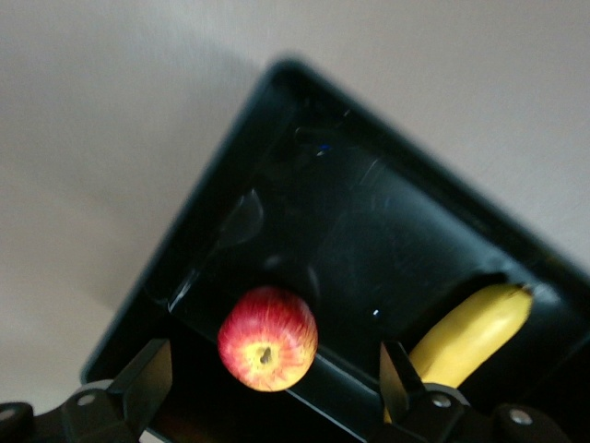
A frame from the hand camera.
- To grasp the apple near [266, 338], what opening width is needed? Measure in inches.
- I'd say 2.7 in.
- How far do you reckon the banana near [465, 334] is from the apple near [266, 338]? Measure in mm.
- It comes to 146 mm.
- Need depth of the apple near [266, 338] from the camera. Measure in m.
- 0.244 m, roughly.
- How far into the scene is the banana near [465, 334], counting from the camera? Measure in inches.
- Roughly 10.3 in from the viewpoint.
